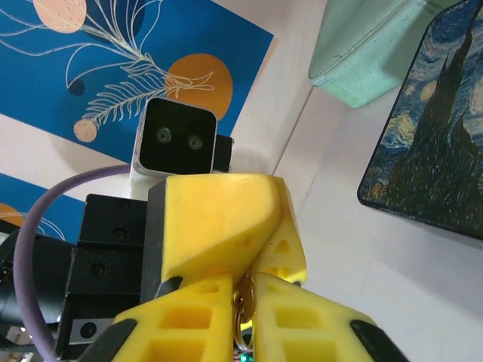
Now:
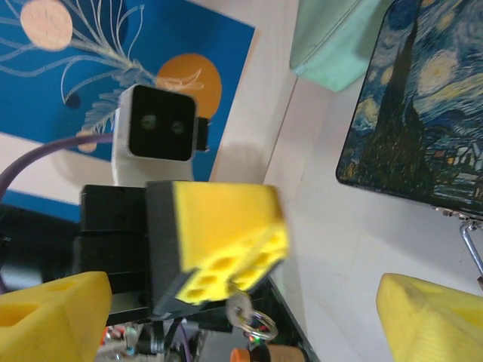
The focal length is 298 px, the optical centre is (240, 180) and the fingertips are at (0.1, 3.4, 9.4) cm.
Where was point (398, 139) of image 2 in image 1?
[440, 161]
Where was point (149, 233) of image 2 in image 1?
[144, 245]
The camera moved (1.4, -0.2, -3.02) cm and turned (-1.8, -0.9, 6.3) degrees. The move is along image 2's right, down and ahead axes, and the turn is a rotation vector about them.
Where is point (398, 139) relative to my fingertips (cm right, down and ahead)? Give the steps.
In image 1: (440, 161)
Lens distortion: small
With the camera's turn undone = (440, 161) rotated by (1.8, 0.9, -6.3) degrees = (444, 129)
Parallax in x = 444 - 398 = 46 px
Pixels from centre = 444 - 240 = 204 px
Depth = (focal length * move right - pixels from centre * move ahead) / parallax = (298 * 1.4 - 204 * (-3.02)) / 46 = (417.2 - (-616.08)) / 46 = 1033.28 / 46 = 22.5 cm
Right of the camera ≈ 12.1 cm
Down from the camera ≈ -3.2 cm
From the fingertips = (right, down, depth) - fingertips = (12.1, -3.2, 22.5) - (0.1, 3.4, 9.4) = (12.0, -6.6, 13.1) cm
Is that point where the fingertips would close? no
